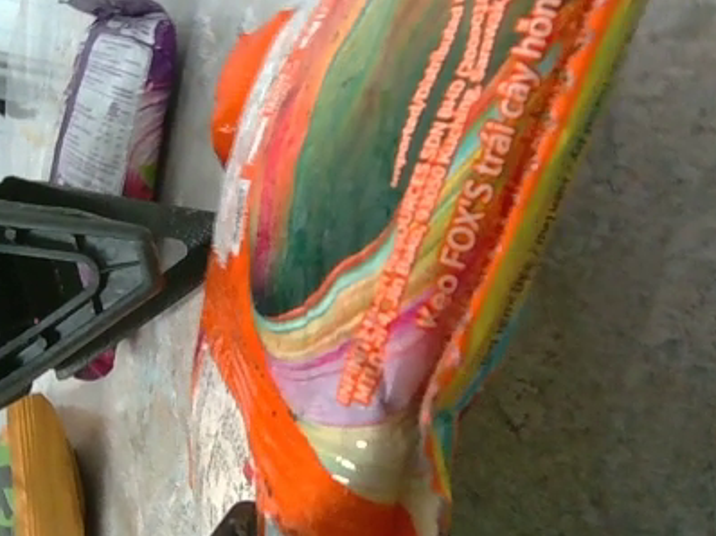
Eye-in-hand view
The spot at pixel (x=414, y=214) lies at roughly 64 mm from the camera.
For the purple packet at (x=112, y=101) versus the foil at (x=452, y=153), the deeper object is the purple packet.
Going straight from the spot at pixel (x=123, y=522) to the foil at (x=452, y=153) covers 280 mm.
The spot at pixel (x=310, y=272) lies at roughly 76 mm from the camera.
Comparing how far the spot at pixel (x=378, y=186) and the spot at pixel (x=112, y=8) are from the camera, the nearer is the spot at pixel (x=378, y=186).
